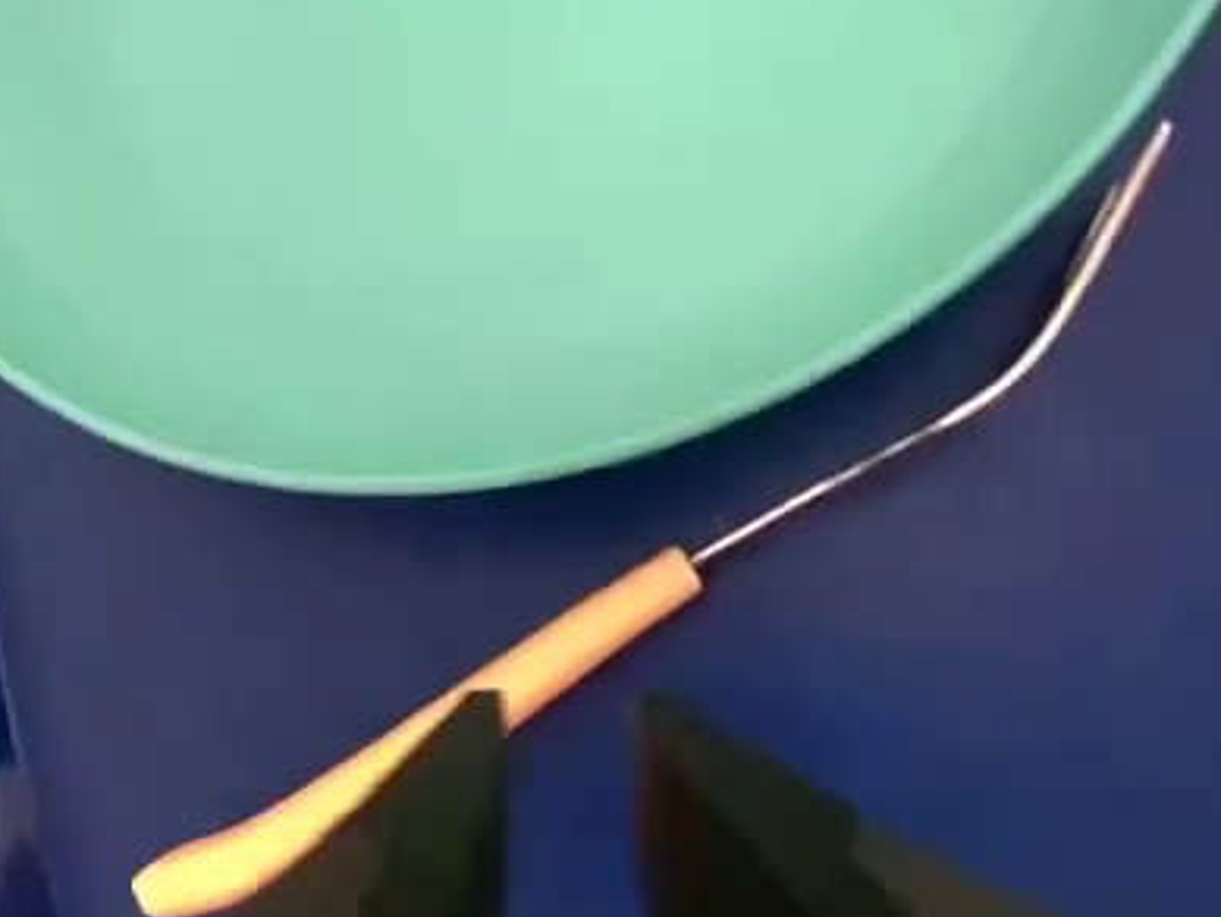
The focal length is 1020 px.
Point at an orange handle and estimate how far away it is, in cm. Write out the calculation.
Location: (218, 868)
Endpoints: (145, 912), (697, 577)
Span in pixels = √((697 - 145)² + (912 - 577)²) = 646 px
Real span ≈ 11.1 cm
Depth = focal length · real span / span in pixels = 1020 · 11.1 / 646 = 17.5 cm
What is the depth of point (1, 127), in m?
0.197
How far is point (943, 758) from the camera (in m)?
0.160
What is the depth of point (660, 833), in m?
0.092
